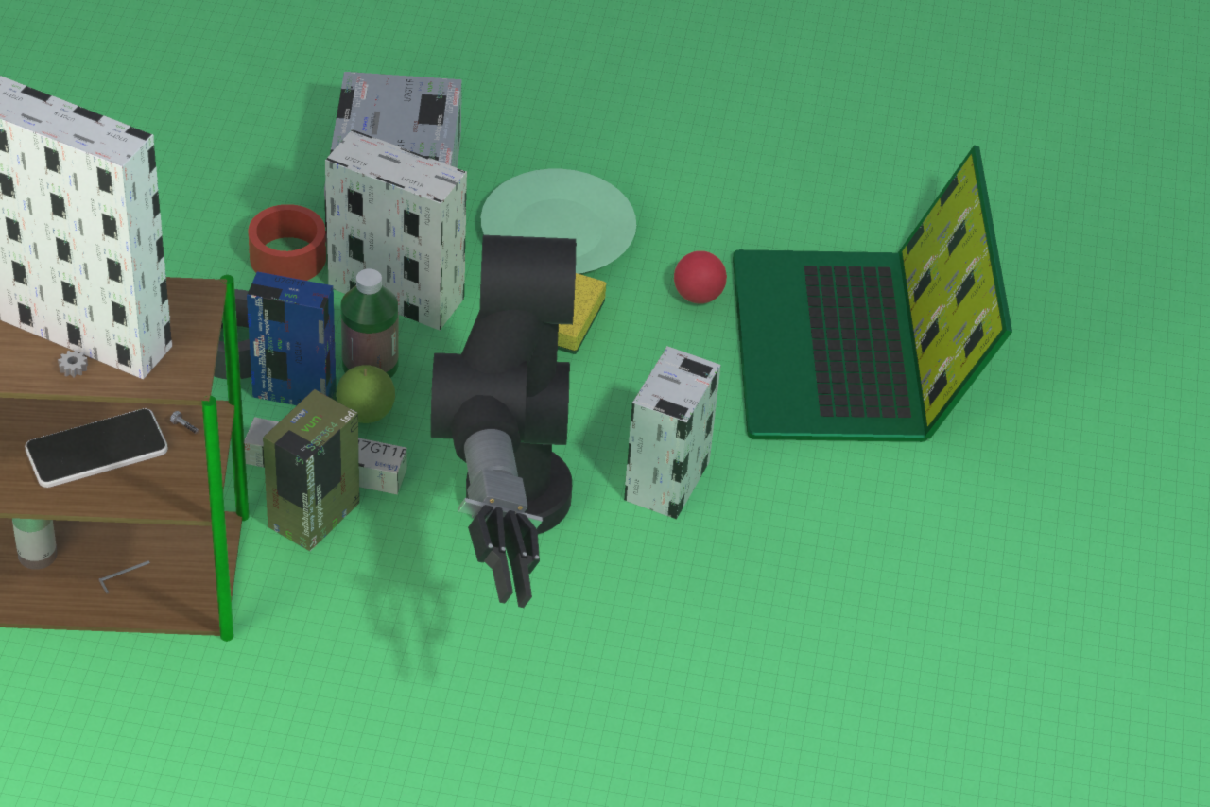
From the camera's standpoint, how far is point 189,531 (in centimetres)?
319.6

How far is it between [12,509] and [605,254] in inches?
35.87

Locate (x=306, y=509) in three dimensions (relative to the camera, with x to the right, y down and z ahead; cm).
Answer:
(-33.8, 12.0, 314.3)

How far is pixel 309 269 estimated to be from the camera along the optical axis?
3.490 m

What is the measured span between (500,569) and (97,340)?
475mm

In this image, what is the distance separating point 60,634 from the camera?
3.094 meters

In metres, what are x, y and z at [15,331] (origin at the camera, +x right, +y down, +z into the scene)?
(-0.611, -0.075, 2.880)

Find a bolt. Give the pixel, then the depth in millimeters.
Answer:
(180, 420), 3047 millimeters

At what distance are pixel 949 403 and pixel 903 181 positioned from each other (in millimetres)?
476

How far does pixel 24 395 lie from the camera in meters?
2.823

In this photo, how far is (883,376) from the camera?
3417 millimetres

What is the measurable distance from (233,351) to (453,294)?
488 mm

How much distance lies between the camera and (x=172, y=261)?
11.522ft

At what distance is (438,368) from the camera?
3.028 meters

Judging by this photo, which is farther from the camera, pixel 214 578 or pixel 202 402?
pixel 214 578

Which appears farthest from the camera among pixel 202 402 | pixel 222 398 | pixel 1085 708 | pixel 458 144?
pixel 458 144

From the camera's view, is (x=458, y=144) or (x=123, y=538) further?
(x=458, y=144)

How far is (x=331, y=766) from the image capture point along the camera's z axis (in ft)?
9.806

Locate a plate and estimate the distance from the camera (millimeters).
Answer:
[563,214], 3603 millimeters
